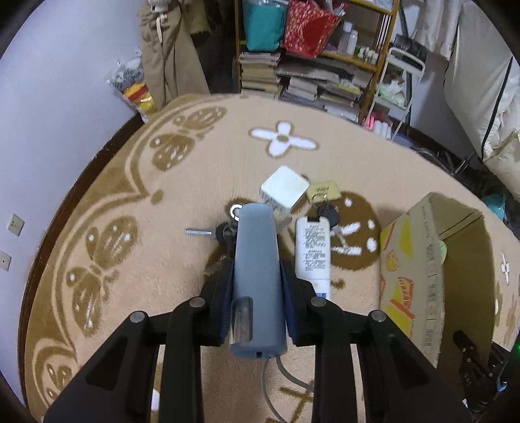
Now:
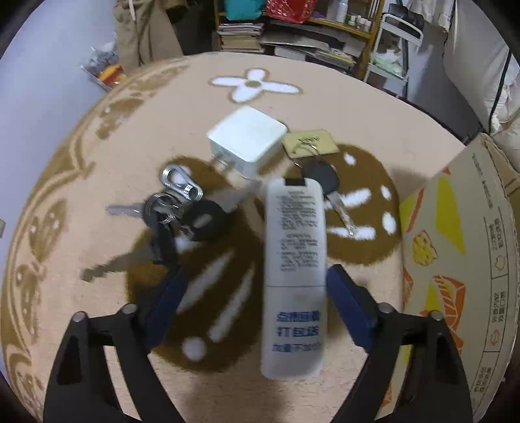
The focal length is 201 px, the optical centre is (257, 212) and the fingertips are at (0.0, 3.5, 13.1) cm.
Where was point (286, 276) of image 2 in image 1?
[307, 274]
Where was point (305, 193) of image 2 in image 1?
[319, 226]
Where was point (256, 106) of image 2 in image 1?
[287, 162]
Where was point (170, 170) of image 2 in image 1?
[234, 208]
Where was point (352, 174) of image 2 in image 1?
[349, 213]
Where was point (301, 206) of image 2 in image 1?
[316, 234]
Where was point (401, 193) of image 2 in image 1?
[382, 224]
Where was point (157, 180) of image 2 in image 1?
[224, 213]
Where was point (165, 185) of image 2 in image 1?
[233, 218]
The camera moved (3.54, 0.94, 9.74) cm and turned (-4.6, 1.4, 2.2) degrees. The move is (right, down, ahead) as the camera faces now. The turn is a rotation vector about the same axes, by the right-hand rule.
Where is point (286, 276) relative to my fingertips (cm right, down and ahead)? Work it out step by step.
Match in image 1: (307, 274)
Lens distortion: small
With the camera's turn undone = (307, 274) rotated by (4.6, -1.4, -2.2) degrees = (303, 255)
Disparity in y = 255 - 276 = -21 px
Pixels from centre = 255 - 212 = 43 px
Depth = (focal length * move down - pixels from centre * move ahead) / disparity = (201 * 0.94 - 43 * 9.74) / (-21) = (188.94 - 418.82) / (-21) = -229.88 / (-21) = 10.9 cm
Right of the camera ≈ 1.7 cm
Down from the camera ≈ 3.7 cm
From the fingertips = (right, down, depth) - fingertips = (1.7, 3.7, 10.9) - (0.0, 3.5, 13.1) = (1.7, 0.2, -2.2) cm
Is that point where the fingertips would close? yes
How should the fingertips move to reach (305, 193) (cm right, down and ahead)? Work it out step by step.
Match in image 1: (319, 226)
Lens distortion: too large to triangulate
Depth by eye ≈ 14.0 cm
Right of the camera ≈ 3.5 cm
Down from the camera ≈ -1.4 cm
From the fingertips = (right, down, depth) - fingertips = (3.5, -1.4, 14.0) - (0.0, 3.5, 13.1) = (3.5, -4.9, 0.9) cm
Is that point where the fingertips would close? no
